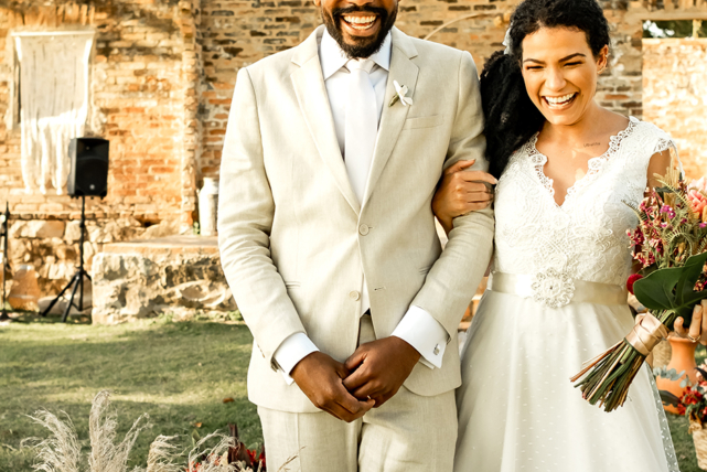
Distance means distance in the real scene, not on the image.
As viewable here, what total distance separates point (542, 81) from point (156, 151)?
26.6 ft

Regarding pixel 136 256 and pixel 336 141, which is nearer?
pixel 336 141

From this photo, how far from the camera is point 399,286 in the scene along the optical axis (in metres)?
1.88

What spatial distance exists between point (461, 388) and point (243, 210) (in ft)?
2.78

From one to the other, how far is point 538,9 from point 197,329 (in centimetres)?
567

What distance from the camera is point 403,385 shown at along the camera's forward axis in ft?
6.10

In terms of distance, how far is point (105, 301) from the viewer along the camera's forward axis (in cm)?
764

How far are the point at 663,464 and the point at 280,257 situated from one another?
1.23 metres

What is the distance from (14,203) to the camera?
969cm

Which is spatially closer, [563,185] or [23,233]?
[563,185]

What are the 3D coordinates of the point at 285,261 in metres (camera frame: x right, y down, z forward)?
(-0.18, 0.07, 1.92)

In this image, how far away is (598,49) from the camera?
87.3 inches

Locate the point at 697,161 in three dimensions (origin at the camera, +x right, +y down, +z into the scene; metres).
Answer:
(5.69, -1.25, 12.58)

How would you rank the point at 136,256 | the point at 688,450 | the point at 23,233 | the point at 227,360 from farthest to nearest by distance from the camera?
the point at 23,233 > the point at 136,256 > the point at 227,360 > the point at 688,450

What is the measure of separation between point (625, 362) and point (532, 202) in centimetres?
51

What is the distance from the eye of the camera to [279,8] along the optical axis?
9548mm

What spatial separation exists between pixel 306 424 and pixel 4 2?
9.70 meters

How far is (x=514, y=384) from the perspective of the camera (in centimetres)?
212

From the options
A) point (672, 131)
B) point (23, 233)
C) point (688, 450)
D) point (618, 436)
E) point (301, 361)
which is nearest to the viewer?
point (301, 361)

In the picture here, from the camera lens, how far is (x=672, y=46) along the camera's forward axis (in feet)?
40.2

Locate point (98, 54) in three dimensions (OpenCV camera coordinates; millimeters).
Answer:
(-3428, -2442, 9566)

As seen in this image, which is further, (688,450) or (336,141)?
(688,450)

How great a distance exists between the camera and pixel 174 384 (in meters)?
5.29
